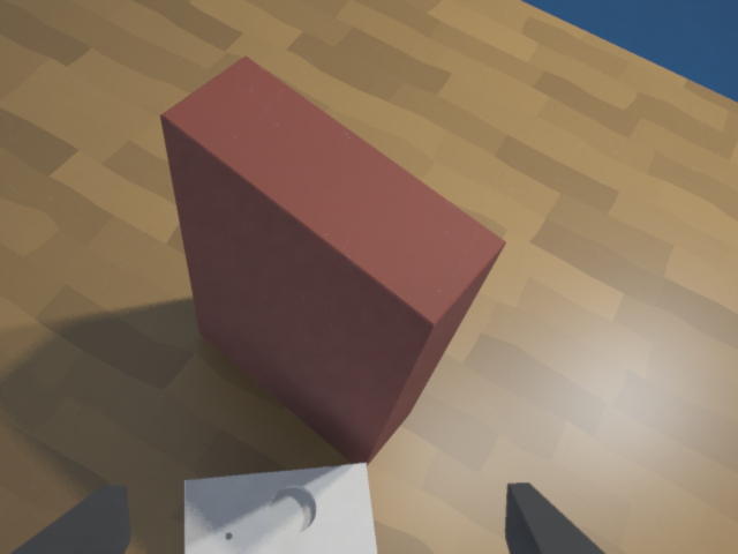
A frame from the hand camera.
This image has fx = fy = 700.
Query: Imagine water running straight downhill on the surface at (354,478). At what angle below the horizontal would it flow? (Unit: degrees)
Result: 0
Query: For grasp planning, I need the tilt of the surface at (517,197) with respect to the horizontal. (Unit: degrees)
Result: 0
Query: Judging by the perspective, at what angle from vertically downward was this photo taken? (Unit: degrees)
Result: 31
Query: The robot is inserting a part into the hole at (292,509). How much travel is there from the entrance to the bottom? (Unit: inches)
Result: 0.3
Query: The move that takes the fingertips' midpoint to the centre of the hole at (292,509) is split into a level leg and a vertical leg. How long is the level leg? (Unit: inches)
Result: 2.3
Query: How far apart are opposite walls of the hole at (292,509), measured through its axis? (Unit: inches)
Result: 1.2
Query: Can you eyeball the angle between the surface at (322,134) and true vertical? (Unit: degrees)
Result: 90
